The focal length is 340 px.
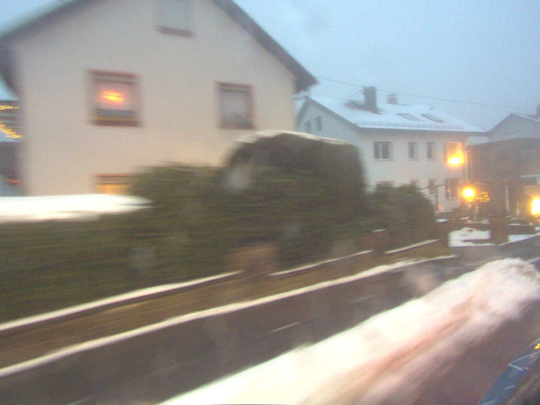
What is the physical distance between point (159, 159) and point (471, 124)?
29012 mm

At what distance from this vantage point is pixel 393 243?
7573mm

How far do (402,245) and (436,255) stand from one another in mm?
1514

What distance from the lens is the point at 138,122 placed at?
9.09 m

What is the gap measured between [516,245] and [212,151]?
1021 cm

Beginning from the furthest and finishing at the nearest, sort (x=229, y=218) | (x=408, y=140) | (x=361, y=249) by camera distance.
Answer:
(x=408, y=140), (x=361, y=249), (x=229, y=218)

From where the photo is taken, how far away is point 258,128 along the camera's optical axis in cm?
1089

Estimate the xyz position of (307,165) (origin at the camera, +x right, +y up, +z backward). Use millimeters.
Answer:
(614, 592, -5618)

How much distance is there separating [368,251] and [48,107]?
833 cm

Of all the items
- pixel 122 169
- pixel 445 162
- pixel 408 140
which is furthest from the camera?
pixel 445 162

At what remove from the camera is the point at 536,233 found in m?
15.1

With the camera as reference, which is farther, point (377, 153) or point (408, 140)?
point (377, 153)

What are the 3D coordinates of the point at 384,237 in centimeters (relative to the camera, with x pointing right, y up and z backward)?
(238, -70, -715)

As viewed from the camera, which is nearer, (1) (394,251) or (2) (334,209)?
(2) (334,209)

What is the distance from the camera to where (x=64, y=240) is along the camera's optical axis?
10.2 feet

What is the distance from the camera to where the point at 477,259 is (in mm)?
8521

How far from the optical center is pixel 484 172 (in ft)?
89.8

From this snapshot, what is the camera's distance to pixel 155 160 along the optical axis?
30.8 feet

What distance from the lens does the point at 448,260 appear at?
26.9ft

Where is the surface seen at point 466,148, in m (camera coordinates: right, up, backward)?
(16.07, 4.27, -28.51)

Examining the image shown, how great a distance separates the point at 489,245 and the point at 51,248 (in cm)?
1259

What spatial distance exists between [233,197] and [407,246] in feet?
16.4

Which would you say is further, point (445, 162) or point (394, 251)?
point (445, 162)
